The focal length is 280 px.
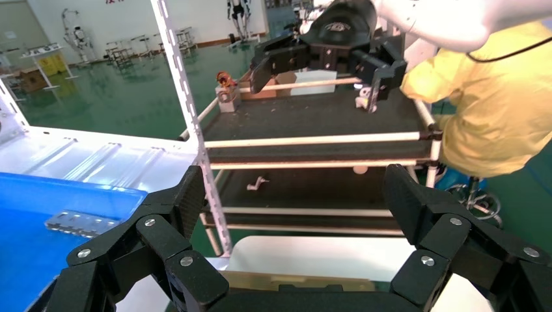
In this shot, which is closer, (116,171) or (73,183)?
(73,183)

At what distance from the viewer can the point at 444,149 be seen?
4.896 ft

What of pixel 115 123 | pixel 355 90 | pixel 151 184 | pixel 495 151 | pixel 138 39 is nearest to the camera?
pixel 151 184

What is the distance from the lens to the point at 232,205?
1.507m

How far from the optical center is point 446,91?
4.000ft

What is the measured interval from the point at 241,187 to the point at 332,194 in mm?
519

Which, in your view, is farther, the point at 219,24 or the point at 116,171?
the point at 219,24

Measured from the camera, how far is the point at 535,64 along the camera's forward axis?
1.063 metres

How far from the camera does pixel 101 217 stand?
474mm

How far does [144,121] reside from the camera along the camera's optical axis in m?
4.057

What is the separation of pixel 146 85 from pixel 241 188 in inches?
173.49

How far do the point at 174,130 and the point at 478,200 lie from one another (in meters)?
3.422

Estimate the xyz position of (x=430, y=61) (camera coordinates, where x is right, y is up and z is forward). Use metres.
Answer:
(0.665, 0.424, 1.214)

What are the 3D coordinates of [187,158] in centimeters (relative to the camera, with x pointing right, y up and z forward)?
(-20.9, 0.1, 66.2)

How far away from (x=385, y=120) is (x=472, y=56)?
1.315ft

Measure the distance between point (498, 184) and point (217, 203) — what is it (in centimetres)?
214.1

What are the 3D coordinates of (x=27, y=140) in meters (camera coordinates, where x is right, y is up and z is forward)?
(-0.633, 0.048, 0.714)

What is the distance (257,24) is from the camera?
607.5 cm

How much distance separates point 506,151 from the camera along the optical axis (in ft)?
4.237

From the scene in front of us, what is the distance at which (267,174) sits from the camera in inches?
67.09

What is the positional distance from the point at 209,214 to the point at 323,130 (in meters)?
0.711

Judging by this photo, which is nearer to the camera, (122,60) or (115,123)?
(115,123)

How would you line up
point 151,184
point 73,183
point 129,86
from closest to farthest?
point 73,183, point 151,184, point 129,86
